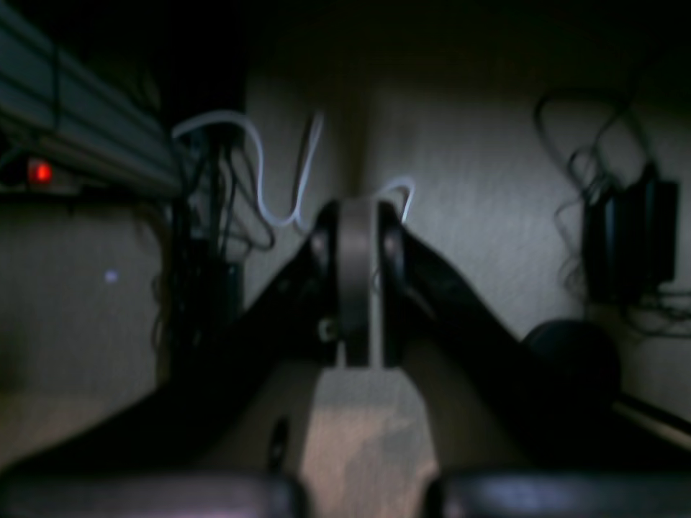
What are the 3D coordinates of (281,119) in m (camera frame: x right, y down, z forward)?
(-0.100, -0.221, 0.630)

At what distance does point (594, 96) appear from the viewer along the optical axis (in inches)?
25.66

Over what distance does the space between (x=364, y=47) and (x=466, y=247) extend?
365 mm

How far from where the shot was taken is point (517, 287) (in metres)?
0.654

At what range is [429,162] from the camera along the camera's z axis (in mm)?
641

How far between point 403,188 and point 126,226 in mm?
439

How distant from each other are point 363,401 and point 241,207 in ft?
1.219

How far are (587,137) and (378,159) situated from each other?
368mm

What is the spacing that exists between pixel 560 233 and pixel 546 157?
5.17 inches

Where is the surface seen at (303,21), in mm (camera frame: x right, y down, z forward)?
(-66, -377, 629)

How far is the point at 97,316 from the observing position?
2.075ft

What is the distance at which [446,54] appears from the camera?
64.0cm

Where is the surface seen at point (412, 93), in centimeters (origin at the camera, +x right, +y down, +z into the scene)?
(11.0, -27.0, 63.9)

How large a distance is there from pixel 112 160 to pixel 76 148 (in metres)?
0.051

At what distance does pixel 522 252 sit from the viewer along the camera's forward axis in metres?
0.653

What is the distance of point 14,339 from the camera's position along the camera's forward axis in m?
0.623

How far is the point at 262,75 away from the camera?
0.627 meters

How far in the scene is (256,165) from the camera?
626 millimetres
